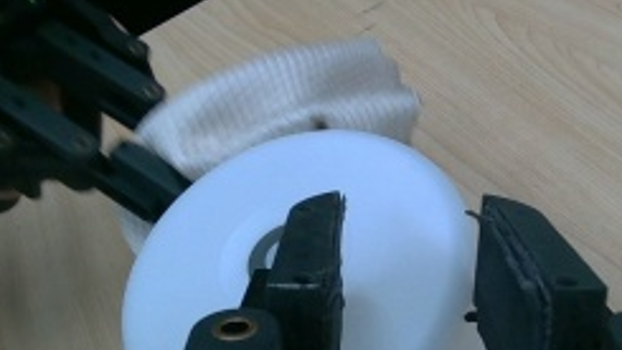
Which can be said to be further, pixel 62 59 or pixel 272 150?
pixel 62 59

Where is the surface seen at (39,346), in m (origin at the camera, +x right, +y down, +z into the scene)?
(-0.139, 0.089, 0.293)

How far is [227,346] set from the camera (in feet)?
0.215

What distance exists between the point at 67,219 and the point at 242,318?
1.052 feet

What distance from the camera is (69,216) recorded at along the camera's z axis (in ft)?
1.176

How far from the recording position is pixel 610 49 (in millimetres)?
305

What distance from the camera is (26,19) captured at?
201 millimetres

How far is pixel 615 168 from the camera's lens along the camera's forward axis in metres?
0.250

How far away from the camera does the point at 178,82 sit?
0.428m

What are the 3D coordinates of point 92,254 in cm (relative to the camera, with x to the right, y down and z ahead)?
(-12.4, 4.6, 32.8)

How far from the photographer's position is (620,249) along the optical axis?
0.222 meters

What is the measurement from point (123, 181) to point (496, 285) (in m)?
0.130

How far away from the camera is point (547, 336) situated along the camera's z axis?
6.9 centimetres

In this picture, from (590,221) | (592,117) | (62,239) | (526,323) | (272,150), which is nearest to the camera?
(526,323)

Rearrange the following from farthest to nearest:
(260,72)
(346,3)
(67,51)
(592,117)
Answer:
1. (346,3)
2. (592,117)
3. (67,51)
4. (260,72)

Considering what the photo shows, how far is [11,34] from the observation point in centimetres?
20.0

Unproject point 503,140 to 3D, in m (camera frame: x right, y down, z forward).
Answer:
(0.103, -0.018, 0.286)

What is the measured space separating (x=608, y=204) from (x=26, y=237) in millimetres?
335

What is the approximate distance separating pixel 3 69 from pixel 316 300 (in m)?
0.178

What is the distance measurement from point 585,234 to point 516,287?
181 millimetres

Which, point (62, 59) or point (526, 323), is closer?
point (526, 323)

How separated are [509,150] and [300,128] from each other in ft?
0.494
